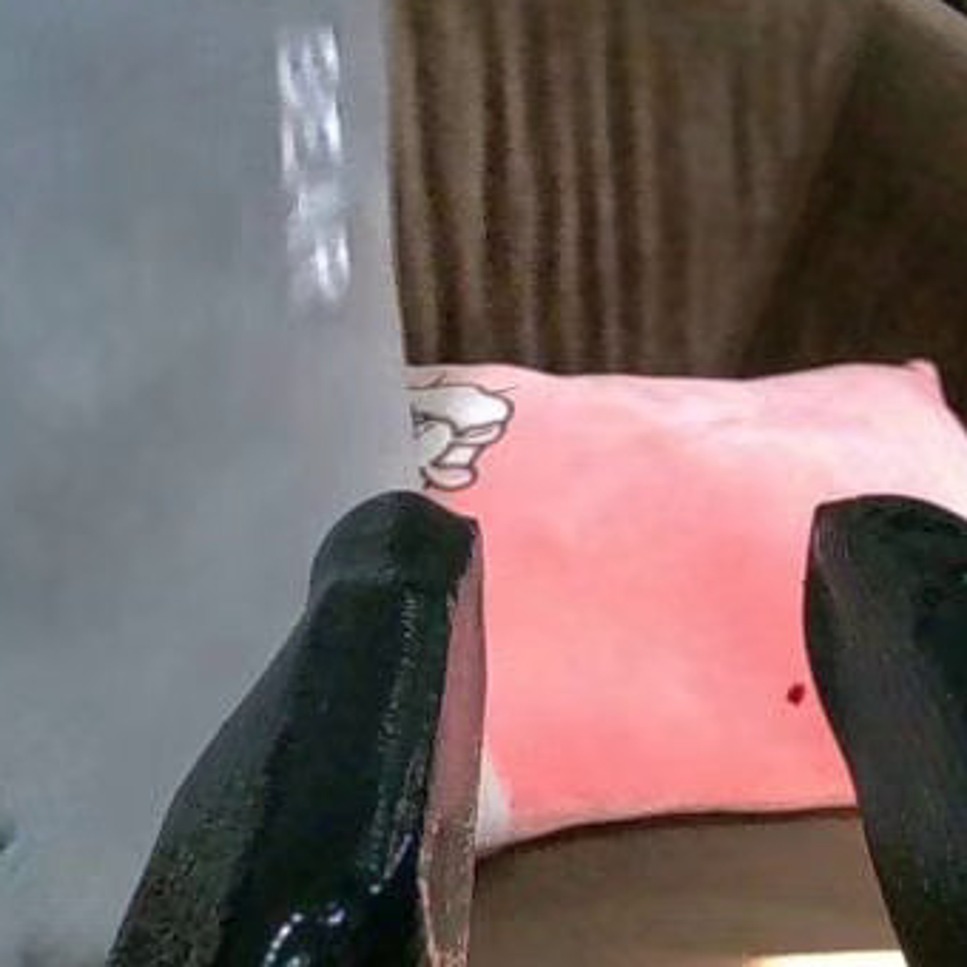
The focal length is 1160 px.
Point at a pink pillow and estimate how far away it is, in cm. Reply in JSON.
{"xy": [647, 507], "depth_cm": 48.0}
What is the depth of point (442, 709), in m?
0.069
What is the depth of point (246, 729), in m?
0.066
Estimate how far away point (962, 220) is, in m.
0.623
